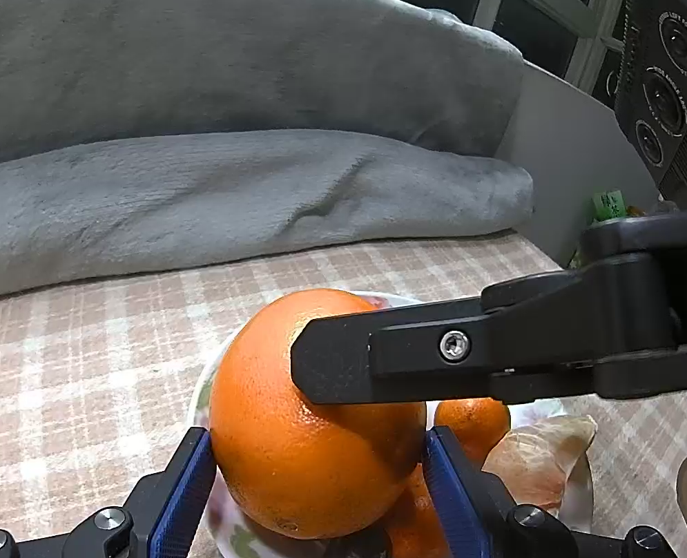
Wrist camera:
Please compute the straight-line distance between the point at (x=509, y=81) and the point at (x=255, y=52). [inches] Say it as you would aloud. ten inches
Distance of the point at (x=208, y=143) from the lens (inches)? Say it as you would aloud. ten inches
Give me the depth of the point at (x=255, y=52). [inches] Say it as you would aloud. ten inches
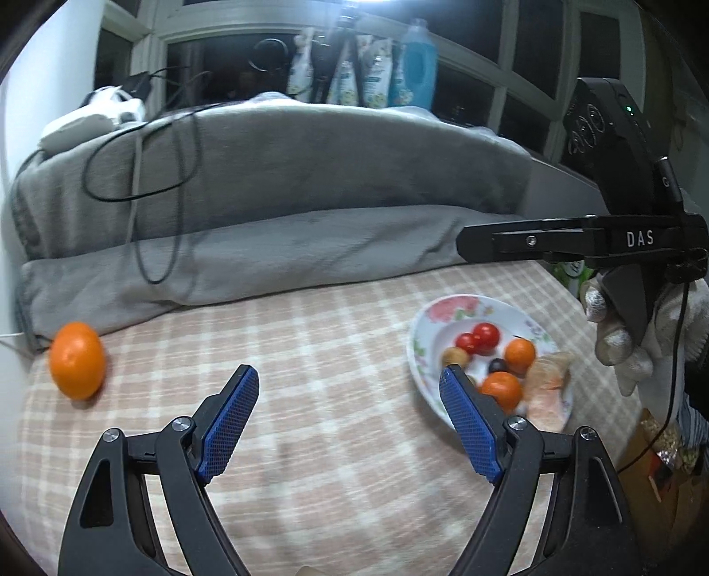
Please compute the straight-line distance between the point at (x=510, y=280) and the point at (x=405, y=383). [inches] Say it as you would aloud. eleven inches
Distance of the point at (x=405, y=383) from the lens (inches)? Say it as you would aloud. nine inches
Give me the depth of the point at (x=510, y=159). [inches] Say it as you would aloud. fourteen inches
